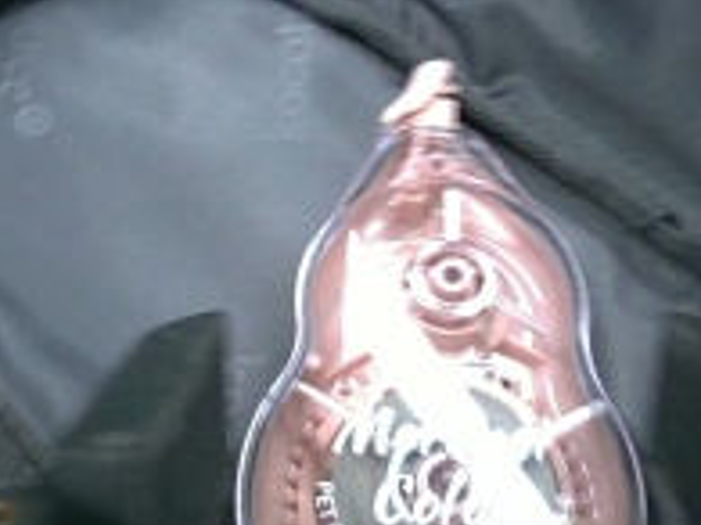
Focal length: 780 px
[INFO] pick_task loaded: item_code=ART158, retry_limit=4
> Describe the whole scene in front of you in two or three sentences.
A pink correction tape dispenser with a clear plastic shell lies on dark grey fabric, with its tip pointing up. White lettering and a bright glare show on its shell. Dark gripper fingers are visible at the lower left and right edges.
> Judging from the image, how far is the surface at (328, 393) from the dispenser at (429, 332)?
0.014 m
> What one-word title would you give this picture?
Stationery
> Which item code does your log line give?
The item code is ART158.
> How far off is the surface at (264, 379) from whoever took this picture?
0.098 m
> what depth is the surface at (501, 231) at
0.099 m
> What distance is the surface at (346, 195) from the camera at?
0.120 m
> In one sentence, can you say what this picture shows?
It shows a close view of a clear and pink correction tape dispenser resting on dark, creased fabric.
